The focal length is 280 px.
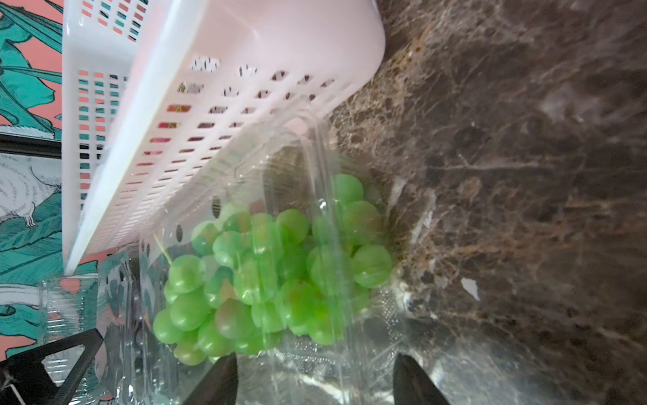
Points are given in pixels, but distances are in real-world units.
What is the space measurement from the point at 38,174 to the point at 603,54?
88.1 cm

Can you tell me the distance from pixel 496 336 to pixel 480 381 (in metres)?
0.018

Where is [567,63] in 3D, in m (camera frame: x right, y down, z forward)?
(0.079, -0.042, 0.095)

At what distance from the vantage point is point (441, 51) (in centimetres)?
12.3

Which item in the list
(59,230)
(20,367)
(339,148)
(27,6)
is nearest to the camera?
(339,148)

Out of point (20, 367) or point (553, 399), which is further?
point (20, 367)

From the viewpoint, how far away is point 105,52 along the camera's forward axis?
309 mm

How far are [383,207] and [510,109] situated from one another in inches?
2.42

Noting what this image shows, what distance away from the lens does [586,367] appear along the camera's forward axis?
3.52 inches

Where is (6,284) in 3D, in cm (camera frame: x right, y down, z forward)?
(-62.6, 14.9, 52.3)

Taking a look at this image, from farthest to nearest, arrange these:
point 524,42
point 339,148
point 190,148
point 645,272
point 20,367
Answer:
1. point 20,367
2. point 339,148
3. point 190,148
4. point 524,42
5. point 645,272

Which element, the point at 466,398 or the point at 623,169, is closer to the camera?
the point at 623,169

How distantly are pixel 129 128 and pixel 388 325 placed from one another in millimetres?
128

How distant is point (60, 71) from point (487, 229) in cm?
62.1

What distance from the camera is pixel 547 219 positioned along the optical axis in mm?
97

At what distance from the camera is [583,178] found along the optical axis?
0.092 meters

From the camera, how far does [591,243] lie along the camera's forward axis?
0.090 meters

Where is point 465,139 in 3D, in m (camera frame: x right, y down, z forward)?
(0.057, -0.023, 0.116)

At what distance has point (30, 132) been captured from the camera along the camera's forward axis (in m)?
0.564

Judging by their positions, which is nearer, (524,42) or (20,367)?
(524,42)

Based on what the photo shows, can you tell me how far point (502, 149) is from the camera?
0.107 metres

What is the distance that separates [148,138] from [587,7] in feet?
0.461

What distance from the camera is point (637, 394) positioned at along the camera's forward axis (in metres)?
0.082
